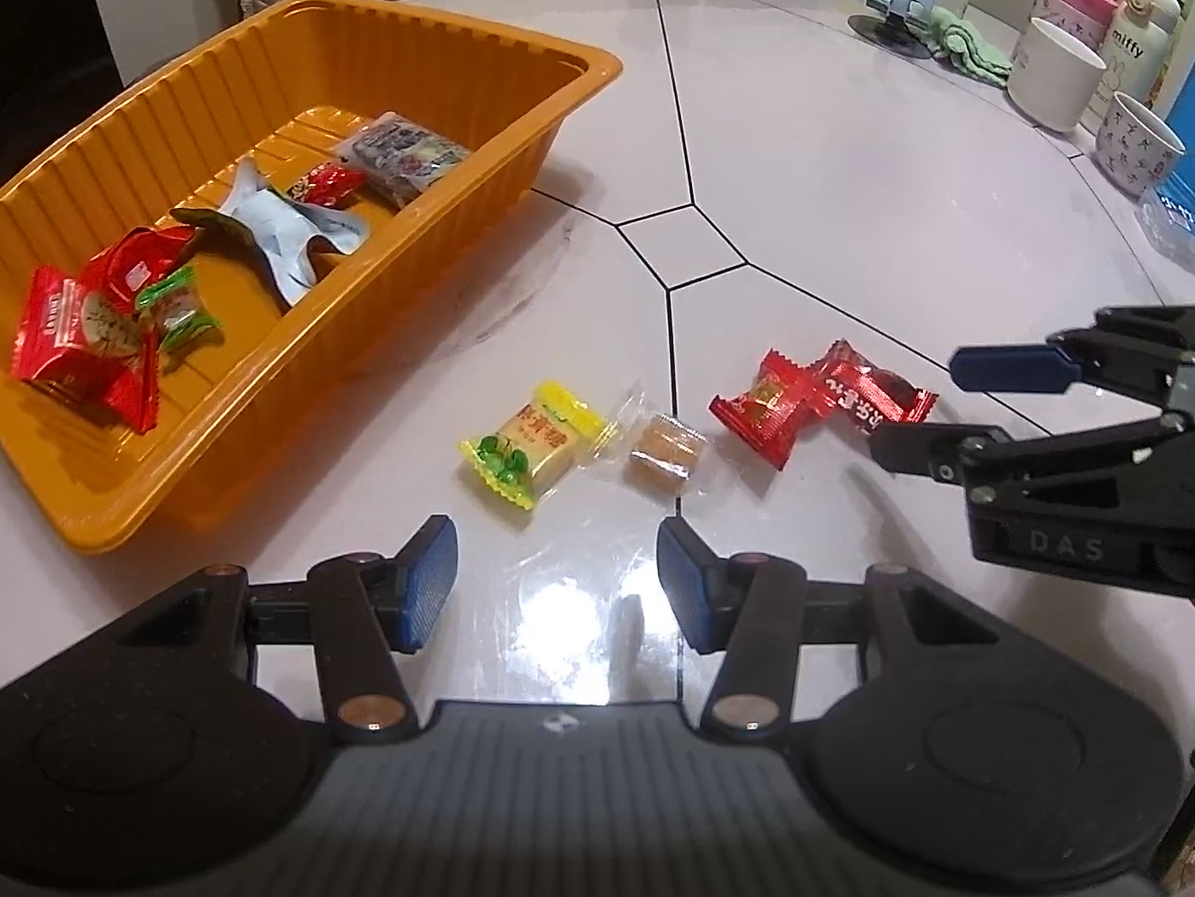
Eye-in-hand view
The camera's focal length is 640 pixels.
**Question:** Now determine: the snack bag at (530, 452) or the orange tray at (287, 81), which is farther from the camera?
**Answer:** orange tray

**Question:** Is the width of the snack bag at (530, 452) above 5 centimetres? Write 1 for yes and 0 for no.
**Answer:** 0

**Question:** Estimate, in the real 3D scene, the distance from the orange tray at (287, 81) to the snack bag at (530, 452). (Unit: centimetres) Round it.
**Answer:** 27

